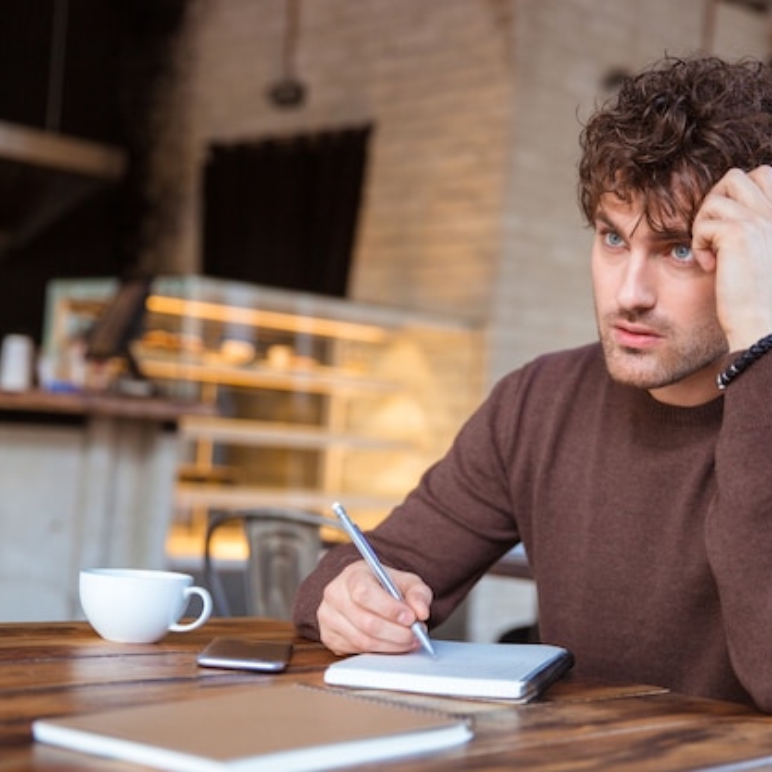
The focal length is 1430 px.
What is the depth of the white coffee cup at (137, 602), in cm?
147.4
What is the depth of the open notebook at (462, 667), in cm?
131.4
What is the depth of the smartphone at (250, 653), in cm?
138.8
